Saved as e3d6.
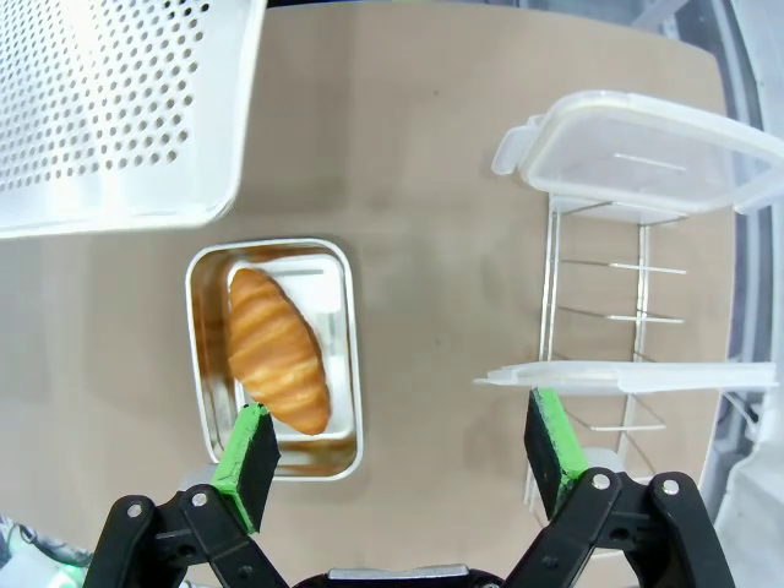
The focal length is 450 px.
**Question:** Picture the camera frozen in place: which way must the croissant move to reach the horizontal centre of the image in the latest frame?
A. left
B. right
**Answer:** B.

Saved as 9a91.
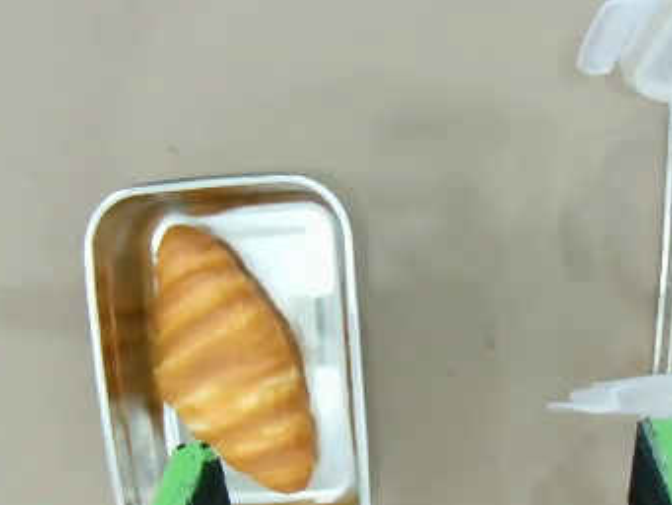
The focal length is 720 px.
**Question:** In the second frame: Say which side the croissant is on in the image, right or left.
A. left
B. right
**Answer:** A.

